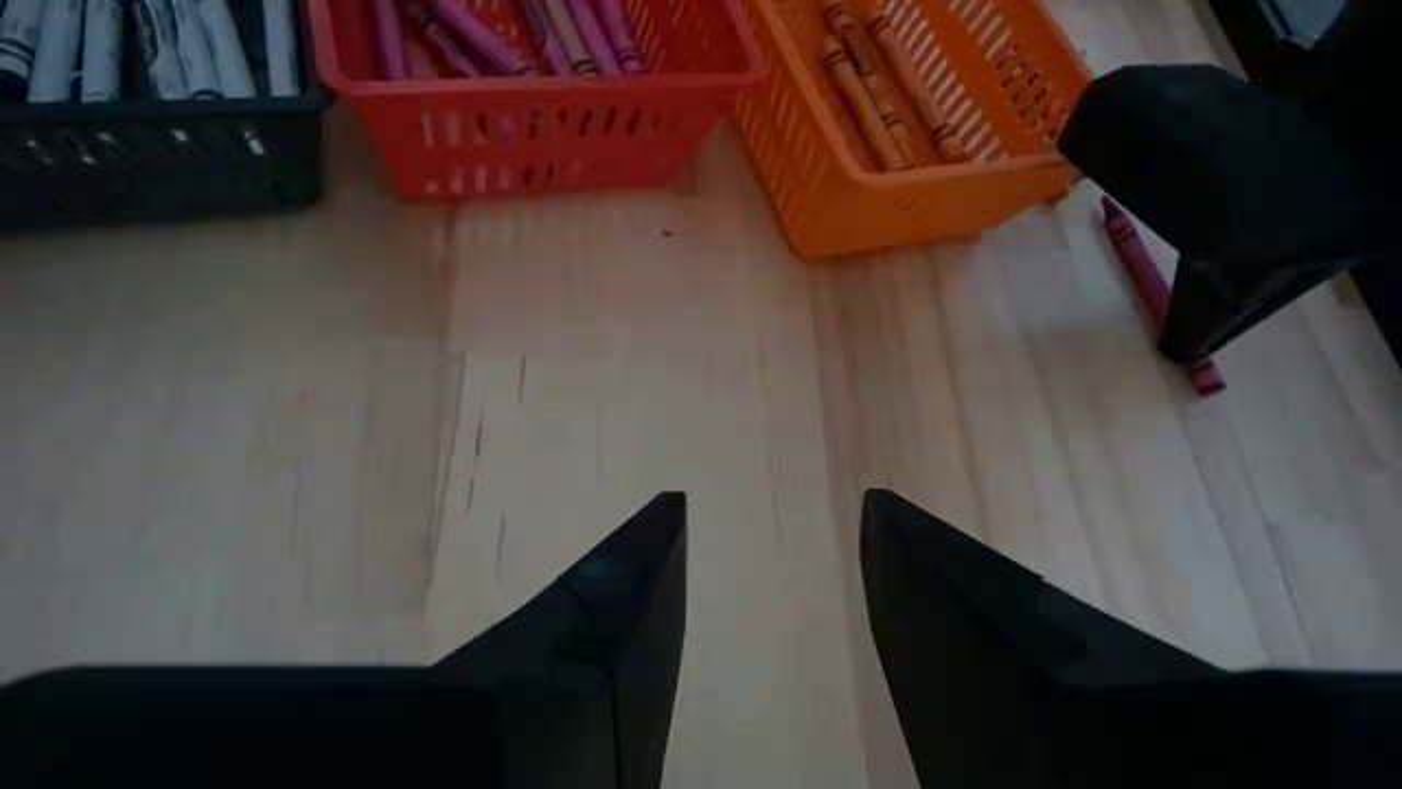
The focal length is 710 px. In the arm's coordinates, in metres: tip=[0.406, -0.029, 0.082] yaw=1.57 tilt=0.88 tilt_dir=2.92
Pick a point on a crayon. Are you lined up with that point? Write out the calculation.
Crayon: pixel (1142, 277)
Where the gripper would land if lowered straight down: (667, 621)
Gap right in the picture ≈ 0.190 m
Gap up in the picture ≈ 0.140 m
Picture right, in the arm's axes = (cos(yaw), sin(yaw)) = (cos(1.57), sin(1.57)) = (0.001, 1.000)
Picture up, in the arm's axes = (-sin(yaw), cos(yaw)) = (-1.000, 0.001)
Move = gap right × picture right + gap up × picture up = 0.190 × (0.001, 1.000) + 0.140 × (-1.000, 0.001) = (-0.140, 0.190) m
New position = tip + move = (0.406, -0.029) + (-0.140, 0.190) = (0.266, 0.161) m
Distance to move = √((-0.140)² + 0.190²) = 0.236 m
Lined up (within 0.02 m)? 0.236 ≥ 0.02, so no
